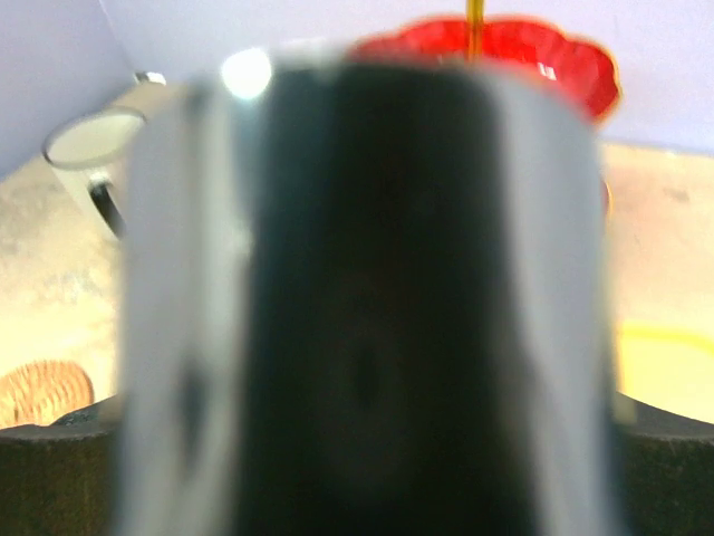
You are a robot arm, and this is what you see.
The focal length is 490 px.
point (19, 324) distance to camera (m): 0.418
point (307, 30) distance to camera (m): 0.593
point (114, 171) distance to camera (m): 0.405
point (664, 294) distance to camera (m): 0.360
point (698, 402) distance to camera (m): 0.297
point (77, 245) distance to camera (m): 0.482
